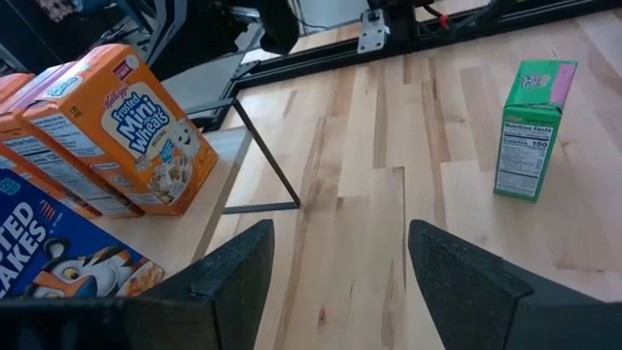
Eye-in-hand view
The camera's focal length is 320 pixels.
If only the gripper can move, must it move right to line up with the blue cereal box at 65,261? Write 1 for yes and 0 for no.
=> 0
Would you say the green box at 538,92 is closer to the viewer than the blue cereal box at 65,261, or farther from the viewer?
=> farther
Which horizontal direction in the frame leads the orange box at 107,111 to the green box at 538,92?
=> right
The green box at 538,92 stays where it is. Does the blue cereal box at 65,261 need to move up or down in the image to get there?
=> up
